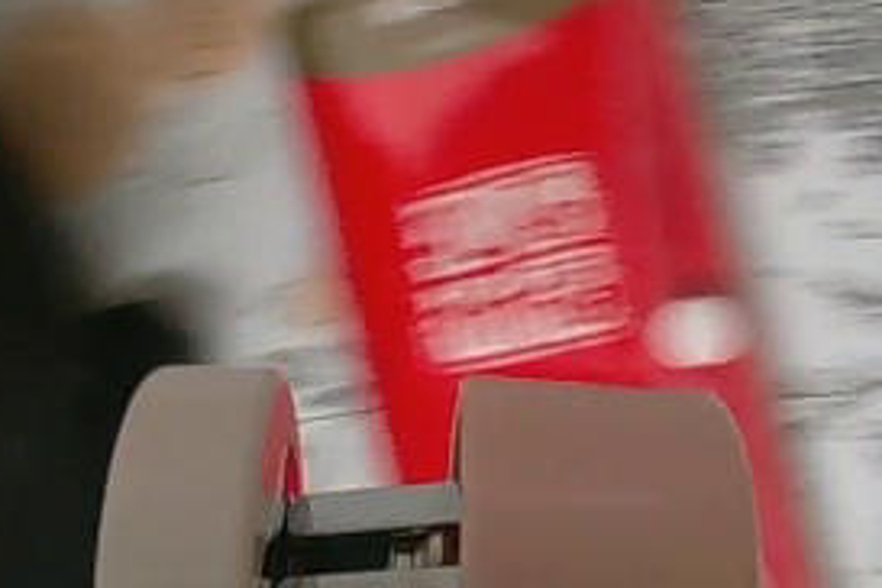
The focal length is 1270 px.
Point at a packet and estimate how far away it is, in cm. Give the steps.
Position in the image: (515, 163)
Edges: (372, 365), (741, 272)
Apparent size = √((741 − 372)² + (365 − 272)²) = 381 px
Actual size ≈ 7.5 cm
Distance = focal length × actual size / apparent size = 1270 × 7.5 / 381 = 25.0 cm
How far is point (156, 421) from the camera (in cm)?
7.3
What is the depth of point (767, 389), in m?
0.232
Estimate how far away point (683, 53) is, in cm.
23.6
